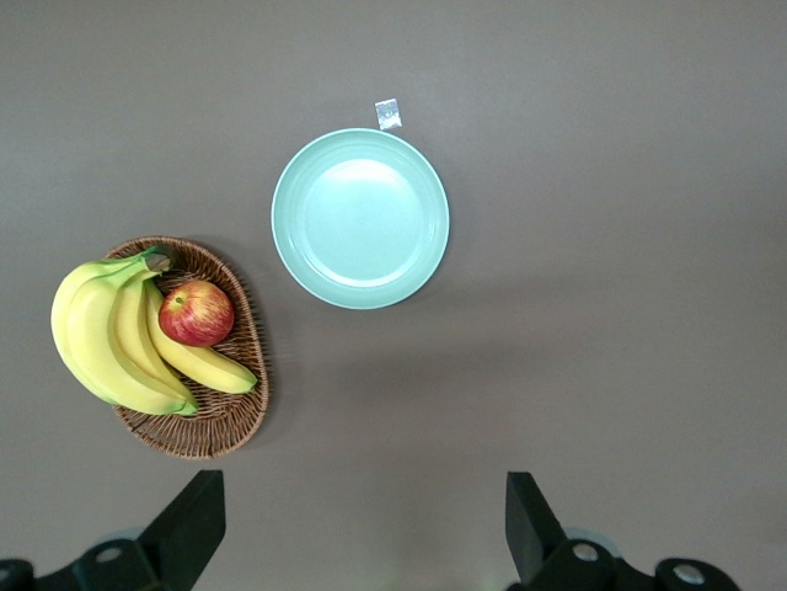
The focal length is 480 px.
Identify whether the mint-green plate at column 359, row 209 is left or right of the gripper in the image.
left
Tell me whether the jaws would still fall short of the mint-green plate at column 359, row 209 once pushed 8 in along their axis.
yes
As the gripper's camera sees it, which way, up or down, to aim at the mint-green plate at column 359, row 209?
up
